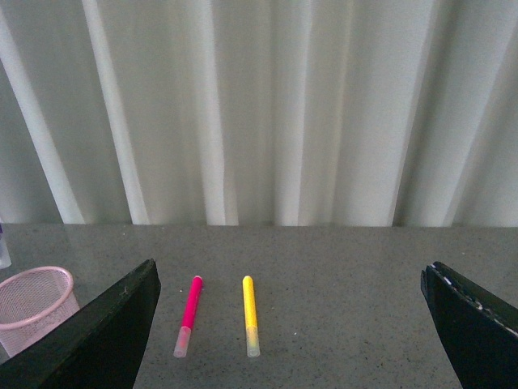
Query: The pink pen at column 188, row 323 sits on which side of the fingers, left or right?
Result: Left.
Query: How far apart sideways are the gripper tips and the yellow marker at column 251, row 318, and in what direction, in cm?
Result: Left 1.9 centimeters.
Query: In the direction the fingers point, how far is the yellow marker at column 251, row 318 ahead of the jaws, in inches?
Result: Approx. 8.5 inches.
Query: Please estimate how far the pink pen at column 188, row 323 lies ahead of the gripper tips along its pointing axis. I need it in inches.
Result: Approx. 8.2 inches.
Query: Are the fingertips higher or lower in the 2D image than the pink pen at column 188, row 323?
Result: Higher.
